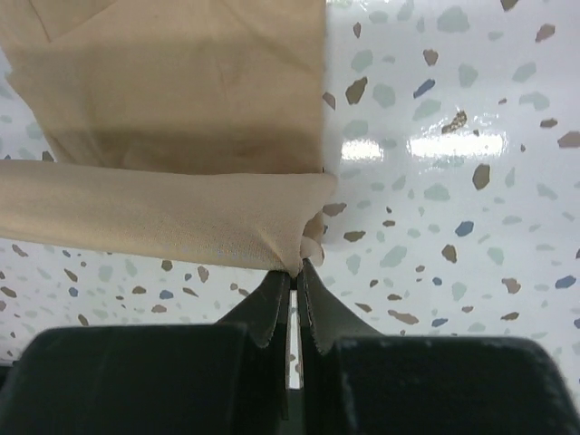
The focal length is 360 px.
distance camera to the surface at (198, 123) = 11 inches
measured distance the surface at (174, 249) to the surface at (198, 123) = 7 inches
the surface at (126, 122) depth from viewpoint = 12 inches
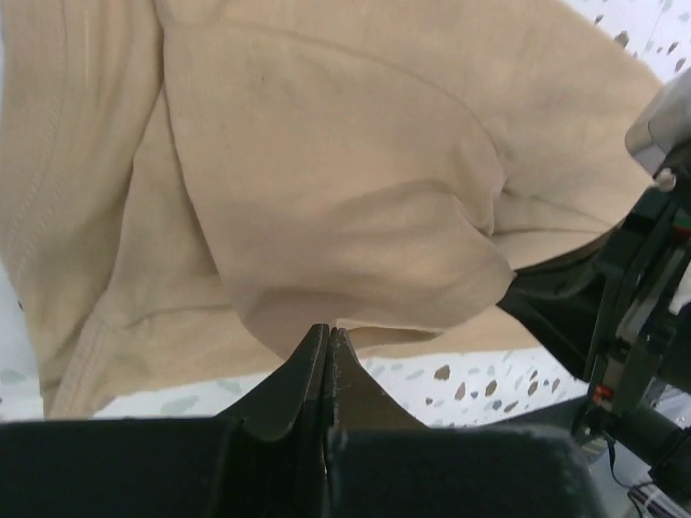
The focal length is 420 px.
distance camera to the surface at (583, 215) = 13 inches
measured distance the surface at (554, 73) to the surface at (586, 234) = 6 inches
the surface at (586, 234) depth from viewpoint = 14 inches
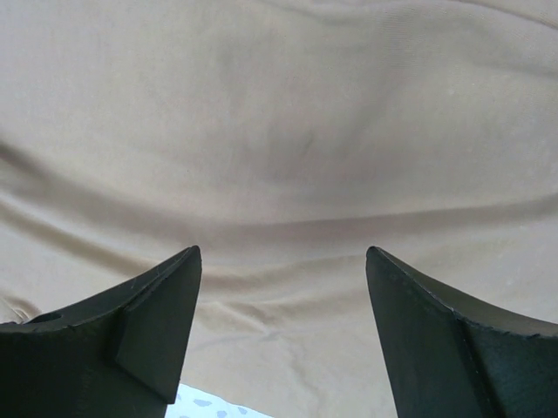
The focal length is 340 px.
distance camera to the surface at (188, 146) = 8 inches
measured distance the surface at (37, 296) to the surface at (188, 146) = 8 inches
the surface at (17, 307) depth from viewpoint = 12 inches
